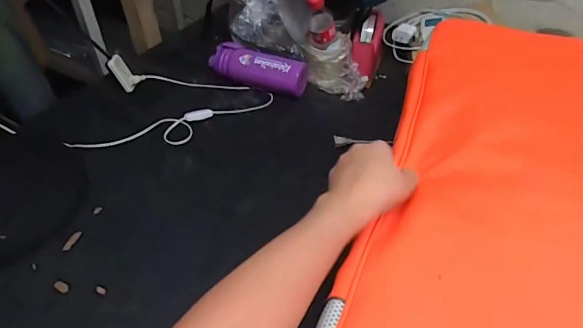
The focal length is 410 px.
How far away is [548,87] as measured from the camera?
52.7 cm

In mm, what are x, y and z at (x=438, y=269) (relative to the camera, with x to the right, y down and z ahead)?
(119, 86, 329)

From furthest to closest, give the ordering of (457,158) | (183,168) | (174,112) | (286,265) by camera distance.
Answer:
(174,112) > (183,168) > (457,158) > (286,265)

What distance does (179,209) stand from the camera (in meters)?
0.661

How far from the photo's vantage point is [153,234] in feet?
2.059

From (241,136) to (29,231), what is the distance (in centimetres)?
39.5

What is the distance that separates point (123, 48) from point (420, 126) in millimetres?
1242

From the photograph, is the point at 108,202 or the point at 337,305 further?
the point at 108,202

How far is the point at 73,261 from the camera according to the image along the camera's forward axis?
2.007 feet

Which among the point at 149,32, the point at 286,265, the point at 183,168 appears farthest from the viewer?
the point at 149,32

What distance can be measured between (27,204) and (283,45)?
0.622 meters

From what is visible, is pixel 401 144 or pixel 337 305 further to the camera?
pixel 401 144

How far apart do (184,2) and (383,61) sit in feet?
3.018

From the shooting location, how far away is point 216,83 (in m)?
0.955

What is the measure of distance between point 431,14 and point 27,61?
1058 millimetres

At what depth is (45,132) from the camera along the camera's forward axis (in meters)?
0.763

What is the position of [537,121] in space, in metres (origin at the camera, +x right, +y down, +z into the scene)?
(0.277, -0.048, 0.458)

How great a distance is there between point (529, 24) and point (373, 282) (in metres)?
1.011

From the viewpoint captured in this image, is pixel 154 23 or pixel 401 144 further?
pixel 154 23

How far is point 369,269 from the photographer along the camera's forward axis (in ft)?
1.121

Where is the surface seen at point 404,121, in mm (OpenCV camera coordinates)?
(142, -54, 511)

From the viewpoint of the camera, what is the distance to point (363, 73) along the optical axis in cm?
93.7

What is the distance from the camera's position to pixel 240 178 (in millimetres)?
746
